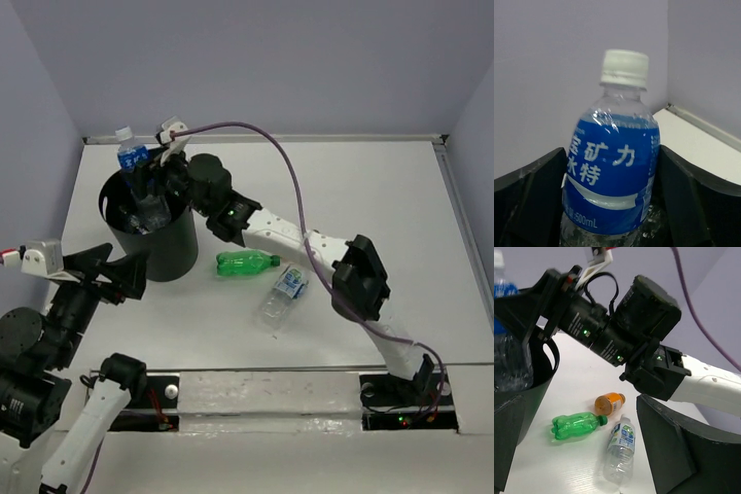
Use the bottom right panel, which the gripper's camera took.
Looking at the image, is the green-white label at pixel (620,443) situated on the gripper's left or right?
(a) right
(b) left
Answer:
(a) right
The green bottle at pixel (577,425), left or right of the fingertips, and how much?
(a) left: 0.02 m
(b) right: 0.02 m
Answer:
(a) left: 0.02 m
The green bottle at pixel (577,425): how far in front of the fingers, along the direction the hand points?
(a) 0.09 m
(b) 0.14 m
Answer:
(b) 0.14 m
